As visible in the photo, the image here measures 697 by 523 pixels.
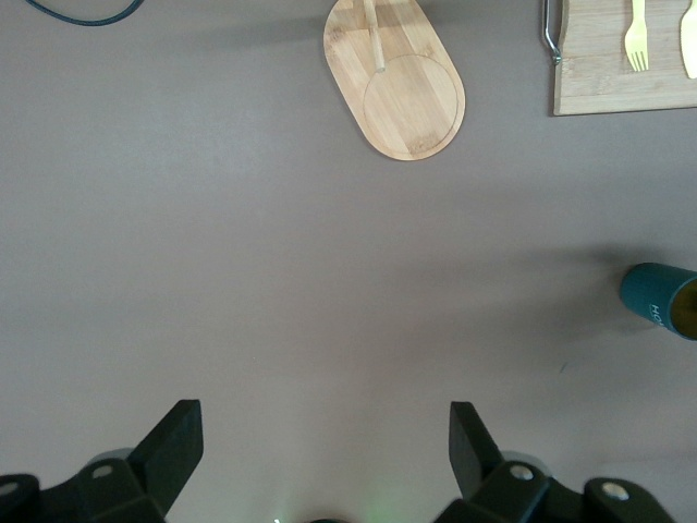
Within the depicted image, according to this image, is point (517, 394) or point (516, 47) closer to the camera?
point (516, 47)

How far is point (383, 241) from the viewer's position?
58.4 centimetres

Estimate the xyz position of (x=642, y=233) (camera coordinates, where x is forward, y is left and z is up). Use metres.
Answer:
(0.581, -0.403, 0.045)

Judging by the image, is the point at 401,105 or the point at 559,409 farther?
the point at 559,409

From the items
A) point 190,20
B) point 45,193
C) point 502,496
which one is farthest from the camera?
point 45,193

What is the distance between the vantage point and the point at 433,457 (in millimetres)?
665

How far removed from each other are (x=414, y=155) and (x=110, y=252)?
44.0 centimetres

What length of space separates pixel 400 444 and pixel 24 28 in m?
0.762

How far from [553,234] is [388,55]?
0.326m

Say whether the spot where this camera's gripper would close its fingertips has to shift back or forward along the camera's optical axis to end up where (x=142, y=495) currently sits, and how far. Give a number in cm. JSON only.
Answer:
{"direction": "back", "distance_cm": 7.4}

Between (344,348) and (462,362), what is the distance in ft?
0.577

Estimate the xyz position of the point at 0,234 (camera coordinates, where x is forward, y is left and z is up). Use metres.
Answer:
(0.583, 0.489, 0.044)

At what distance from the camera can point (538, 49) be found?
0.525 meters

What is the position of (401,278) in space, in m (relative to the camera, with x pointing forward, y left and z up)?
(0.596, -0.070, -0.017)

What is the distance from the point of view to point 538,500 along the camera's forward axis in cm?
9.5

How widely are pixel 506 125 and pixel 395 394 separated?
41.2 cm

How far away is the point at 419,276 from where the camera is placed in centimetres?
59.5

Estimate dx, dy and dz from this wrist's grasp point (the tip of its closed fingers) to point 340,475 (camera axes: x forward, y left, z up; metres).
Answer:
(0.510, 0.008, -0.274)

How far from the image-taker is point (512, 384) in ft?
2.082

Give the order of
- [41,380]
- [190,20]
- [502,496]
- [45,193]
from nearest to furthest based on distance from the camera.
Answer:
1. [502,496]
2. [190,20]
3. [45,193]
4. [41,380]

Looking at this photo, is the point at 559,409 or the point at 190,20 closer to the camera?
the point at 190,20

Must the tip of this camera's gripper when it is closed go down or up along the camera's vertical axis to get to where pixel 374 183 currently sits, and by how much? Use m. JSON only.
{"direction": "up", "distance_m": 0.173}

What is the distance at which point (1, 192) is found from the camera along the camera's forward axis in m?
0.570

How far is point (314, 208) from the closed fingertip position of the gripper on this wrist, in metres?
0.435

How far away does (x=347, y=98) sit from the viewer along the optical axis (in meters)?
0.530

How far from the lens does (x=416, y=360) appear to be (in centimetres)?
62.6

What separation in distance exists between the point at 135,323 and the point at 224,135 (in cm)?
30.2
